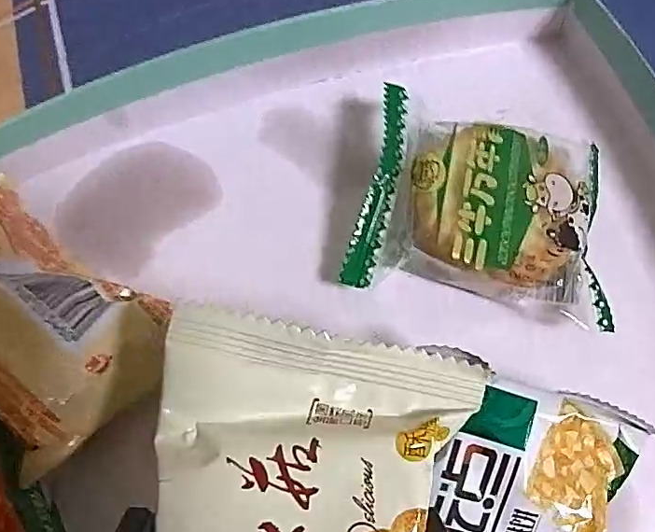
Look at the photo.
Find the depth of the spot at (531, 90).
19.6cm
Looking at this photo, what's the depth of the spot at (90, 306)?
13.6cm
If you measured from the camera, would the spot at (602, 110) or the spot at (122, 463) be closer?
the spot at (122, 463)
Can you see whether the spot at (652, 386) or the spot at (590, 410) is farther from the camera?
the spot at (652, 386)
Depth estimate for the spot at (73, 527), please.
14.6cm
